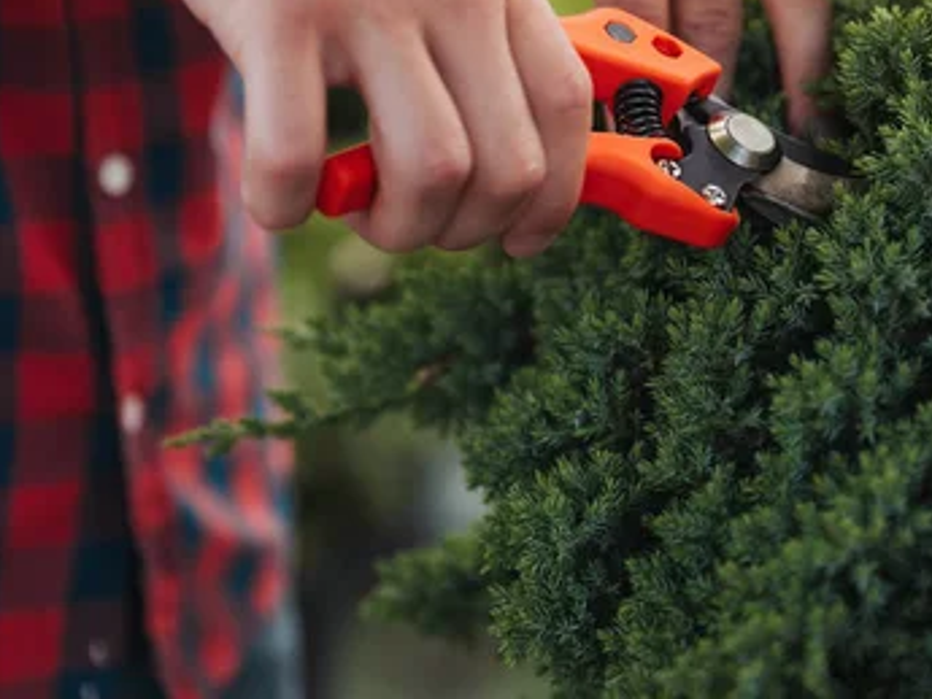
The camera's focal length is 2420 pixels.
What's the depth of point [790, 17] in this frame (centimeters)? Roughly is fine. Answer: I'd say 81 cm.
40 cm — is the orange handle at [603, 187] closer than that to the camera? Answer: no
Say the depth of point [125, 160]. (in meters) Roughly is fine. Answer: 0.96 m from the camera.
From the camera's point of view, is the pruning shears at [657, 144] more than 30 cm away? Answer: yes
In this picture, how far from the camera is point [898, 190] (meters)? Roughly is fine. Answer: It's 0.71 m away.
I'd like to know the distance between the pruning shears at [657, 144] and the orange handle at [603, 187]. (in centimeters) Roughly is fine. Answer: It's about 2 cm.
